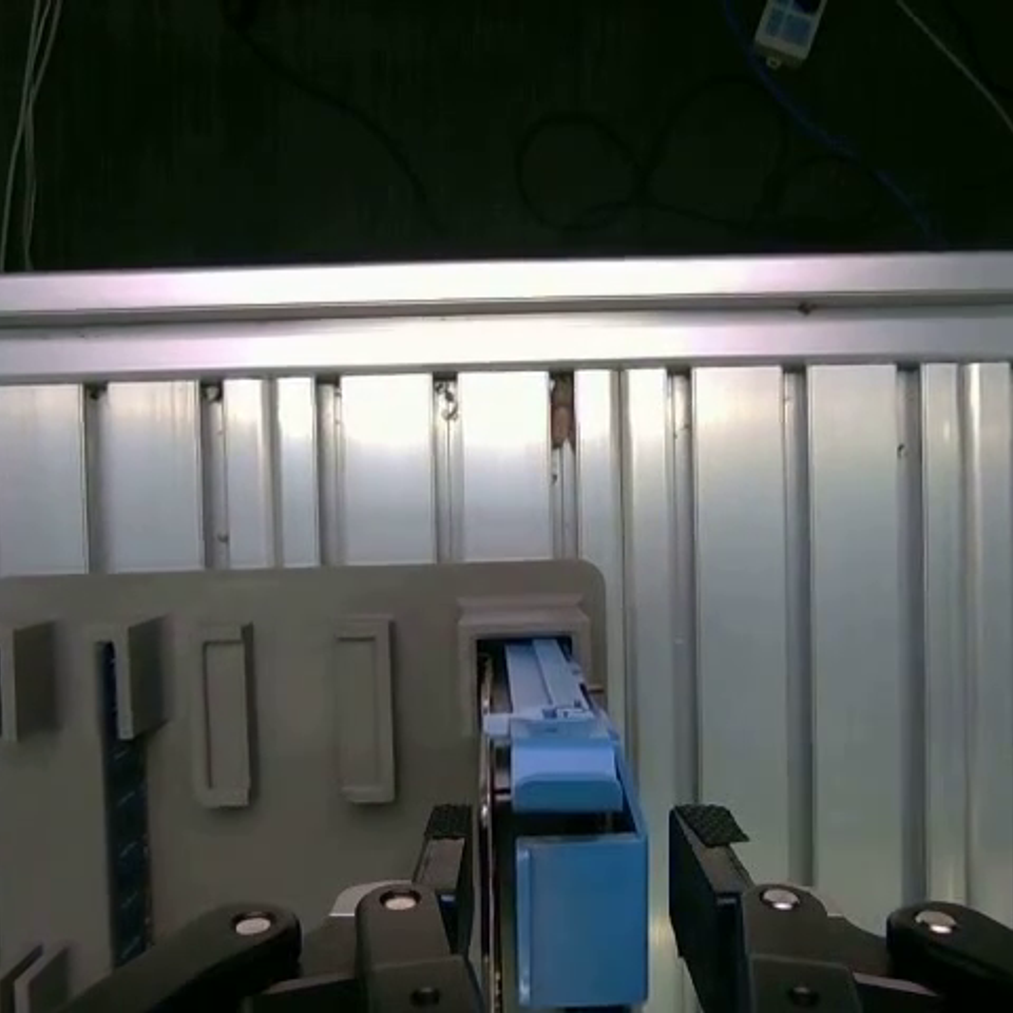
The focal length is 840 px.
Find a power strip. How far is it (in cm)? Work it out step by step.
Position in the image: (788, 36)
Opposite edges: (756, 32), (815, 32)
Apparent size = 815 - 756 = 59 px
Actual size ≈ 7.8 cm
Depth = focal length · actual size / apparent size = 840 · 7.8 / 59 = 111.1 cm
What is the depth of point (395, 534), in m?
0.286
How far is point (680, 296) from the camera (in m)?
0.285
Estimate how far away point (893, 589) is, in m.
0.290
